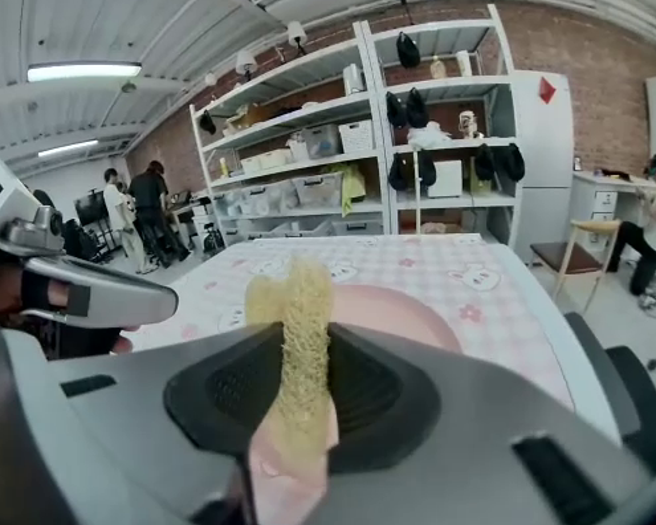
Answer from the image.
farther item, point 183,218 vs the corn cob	Not found
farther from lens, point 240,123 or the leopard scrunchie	No leopard scrunchie in this image
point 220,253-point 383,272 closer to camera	Point 383,272
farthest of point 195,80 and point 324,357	Point 195,80
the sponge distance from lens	10.2 cm
